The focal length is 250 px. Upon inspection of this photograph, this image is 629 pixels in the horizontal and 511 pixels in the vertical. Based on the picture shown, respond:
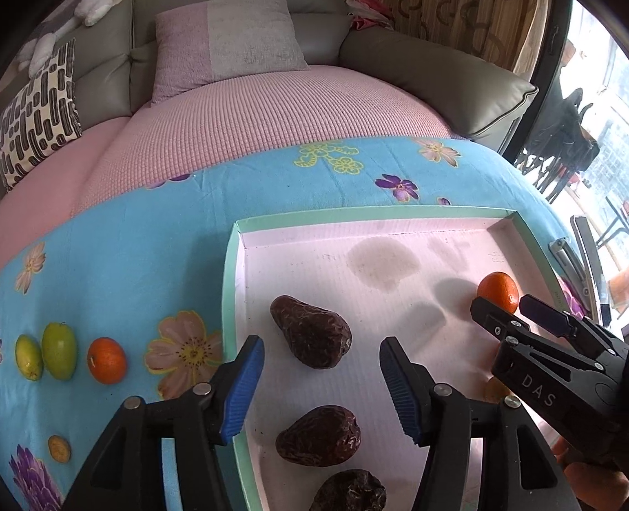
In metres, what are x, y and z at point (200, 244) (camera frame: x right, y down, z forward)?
(-0.098, -0.011, 0.200)

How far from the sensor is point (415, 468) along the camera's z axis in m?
0.104

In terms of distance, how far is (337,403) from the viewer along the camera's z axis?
13.2 centimetres

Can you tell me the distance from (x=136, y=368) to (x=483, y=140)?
0.684 metres

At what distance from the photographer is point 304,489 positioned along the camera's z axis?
9.8 cm

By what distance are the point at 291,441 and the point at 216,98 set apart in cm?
52.6

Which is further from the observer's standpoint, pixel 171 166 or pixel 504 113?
pixel 504 113

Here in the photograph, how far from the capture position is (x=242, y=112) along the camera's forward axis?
346mm

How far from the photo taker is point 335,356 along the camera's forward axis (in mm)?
125

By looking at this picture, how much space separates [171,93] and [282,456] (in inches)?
27.19

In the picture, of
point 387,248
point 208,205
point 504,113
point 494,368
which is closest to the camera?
point 494,368

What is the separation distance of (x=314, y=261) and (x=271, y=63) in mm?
575

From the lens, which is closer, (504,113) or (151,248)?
(151,248)

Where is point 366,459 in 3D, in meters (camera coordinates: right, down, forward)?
(0.030, 0.121, 0.110)

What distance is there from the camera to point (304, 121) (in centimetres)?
34.1

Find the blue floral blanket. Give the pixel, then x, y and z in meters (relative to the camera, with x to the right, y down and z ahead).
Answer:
(124,248), at (-0.185, -0.011, 0.193)

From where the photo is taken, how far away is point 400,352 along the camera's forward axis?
94 millimetres

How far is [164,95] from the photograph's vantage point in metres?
0.435
